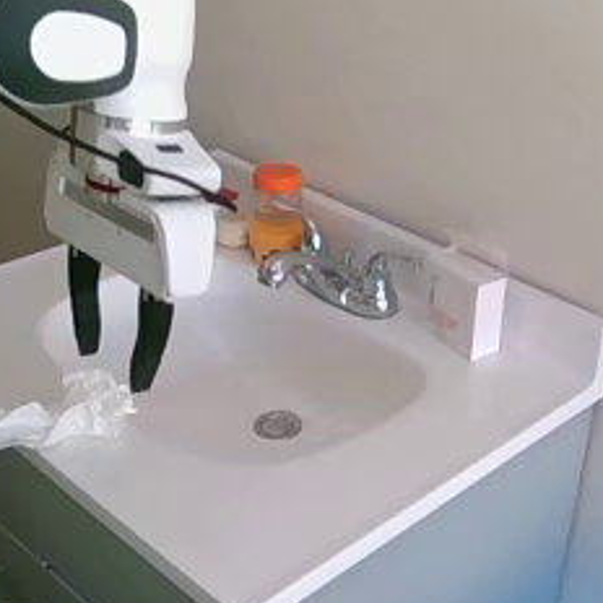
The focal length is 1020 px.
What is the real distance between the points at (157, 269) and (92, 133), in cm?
11.0
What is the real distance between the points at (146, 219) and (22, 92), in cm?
13.0
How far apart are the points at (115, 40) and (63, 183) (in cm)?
18.9
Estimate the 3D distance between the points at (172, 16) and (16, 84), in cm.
13.0
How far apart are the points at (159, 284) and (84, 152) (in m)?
0.12
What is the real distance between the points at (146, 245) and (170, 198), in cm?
4.3
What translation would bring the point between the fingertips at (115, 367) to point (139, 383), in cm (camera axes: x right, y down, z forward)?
2.9, 1.5, -3.5
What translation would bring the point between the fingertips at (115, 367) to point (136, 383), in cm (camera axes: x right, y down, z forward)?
2.7, 1.5, -3.7
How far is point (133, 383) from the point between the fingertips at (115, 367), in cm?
4.9
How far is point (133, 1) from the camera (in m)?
0.72
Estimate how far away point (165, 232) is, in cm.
75.0
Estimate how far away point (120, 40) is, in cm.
70.4
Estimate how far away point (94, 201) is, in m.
0.83
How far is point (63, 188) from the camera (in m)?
0.86
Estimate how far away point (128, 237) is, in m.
0.80
